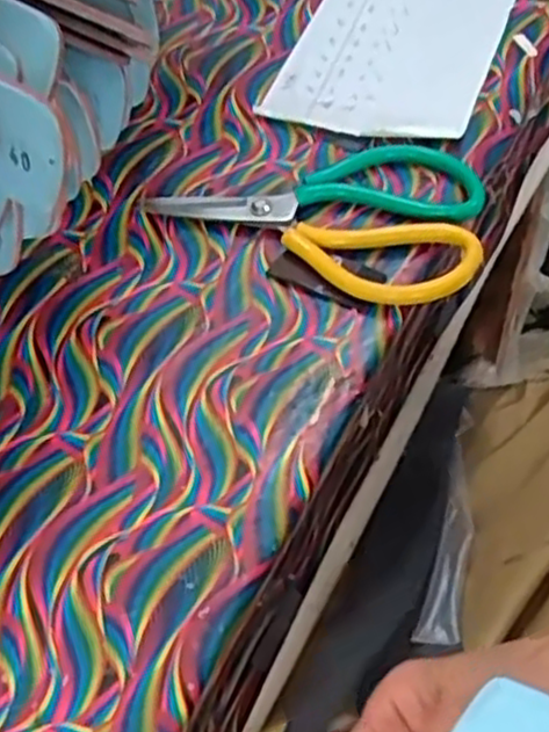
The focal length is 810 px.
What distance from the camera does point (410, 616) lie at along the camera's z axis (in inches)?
18.10

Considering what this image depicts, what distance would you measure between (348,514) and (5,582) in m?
0.169

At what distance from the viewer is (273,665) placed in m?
0.400

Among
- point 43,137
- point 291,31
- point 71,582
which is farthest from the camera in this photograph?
point 291,31

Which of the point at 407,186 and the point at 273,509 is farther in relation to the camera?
the point at 407,186

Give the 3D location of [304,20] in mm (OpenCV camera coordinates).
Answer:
(21, -240, 547)

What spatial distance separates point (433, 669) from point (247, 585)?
0.095m

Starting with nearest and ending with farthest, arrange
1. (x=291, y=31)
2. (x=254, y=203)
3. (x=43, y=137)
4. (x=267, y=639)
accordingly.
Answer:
(x=43, y=137), (x=267, y=639), (x=254, y=203), (x=291, y=31)

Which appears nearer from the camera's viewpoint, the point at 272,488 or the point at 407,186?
the point at 272,488

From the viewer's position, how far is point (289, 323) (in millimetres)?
417

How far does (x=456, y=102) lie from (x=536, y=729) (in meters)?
0.358

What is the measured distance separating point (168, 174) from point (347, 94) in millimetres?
126

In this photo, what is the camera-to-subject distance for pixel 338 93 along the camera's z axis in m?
0.505

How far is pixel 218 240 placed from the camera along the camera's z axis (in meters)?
0.454

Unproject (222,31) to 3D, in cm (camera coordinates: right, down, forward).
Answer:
(-3.6, -22.8, 54.1)

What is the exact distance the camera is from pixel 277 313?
0.425m

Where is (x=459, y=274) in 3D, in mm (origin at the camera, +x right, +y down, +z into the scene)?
(94, -47, 407)

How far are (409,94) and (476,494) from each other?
253 mm

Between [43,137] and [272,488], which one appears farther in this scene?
[272,488]

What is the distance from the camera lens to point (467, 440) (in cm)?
54.4

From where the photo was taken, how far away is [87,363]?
1.377ft

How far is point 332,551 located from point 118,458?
0.120 m

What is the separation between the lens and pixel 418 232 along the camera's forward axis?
42.9cm
